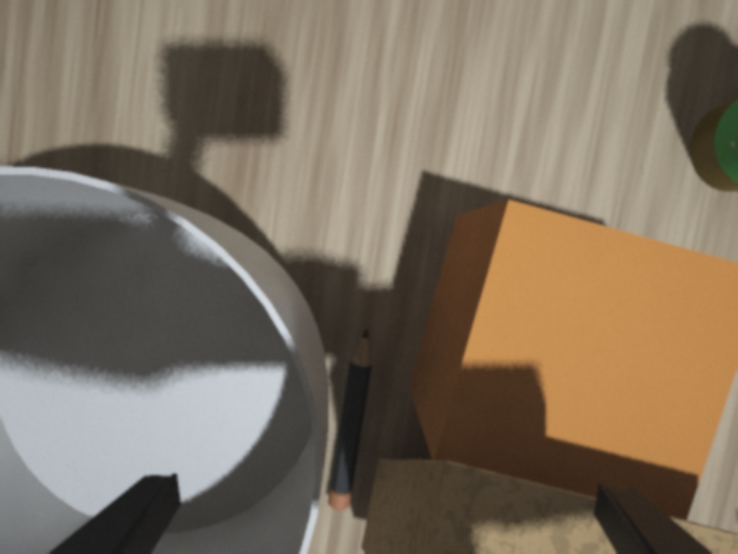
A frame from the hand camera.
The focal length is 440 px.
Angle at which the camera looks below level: 85°
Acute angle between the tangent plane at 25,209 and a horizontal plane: 86°
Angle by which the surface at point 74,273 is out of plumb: 90°
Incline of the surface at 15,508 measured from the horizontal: 83°
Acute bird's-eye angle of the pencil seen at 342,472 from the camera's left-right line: 81°
